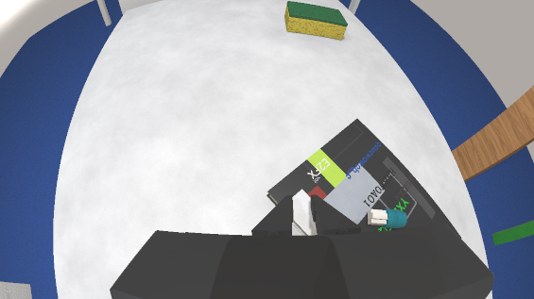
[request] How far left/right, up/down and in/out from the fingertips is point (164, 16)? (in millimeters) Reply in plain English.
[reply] Head 233 millimeters left, 248 millimeters up and 218 millimeters forward.
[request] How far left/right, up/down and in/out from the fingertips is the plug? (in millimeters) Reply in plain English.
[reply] Head 71 millimeters right, 16 millimeters down and 2 millimeters back.
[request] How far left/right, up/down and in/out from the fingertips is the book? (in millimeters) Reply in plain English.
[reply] Head 52 millimeters right, 1 millimeter up and 29 millimeters forward.
